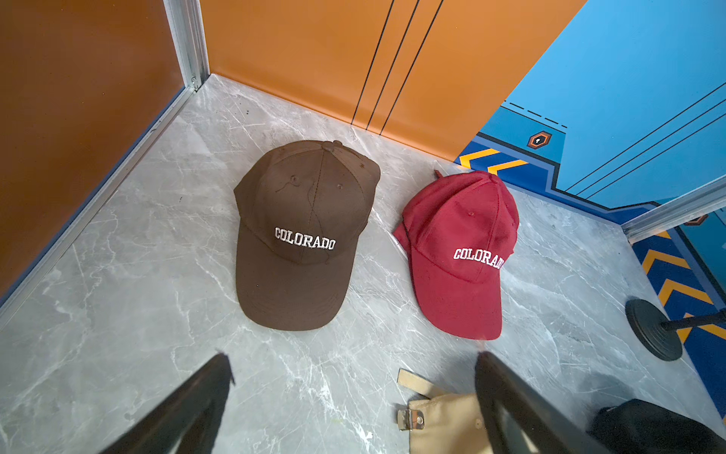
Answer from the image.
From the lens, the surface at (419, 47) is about 45.9 centimetres away.
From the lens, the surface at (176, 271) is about 32.5 centimetres away.
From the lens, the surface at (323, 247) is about 32.1 centimetres away.
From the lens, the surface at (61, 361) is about 25.5 centimetres away.
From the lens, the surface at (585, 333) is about 48.4 centimetres away.
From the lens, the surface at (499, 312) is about 40.8 centimetres away.
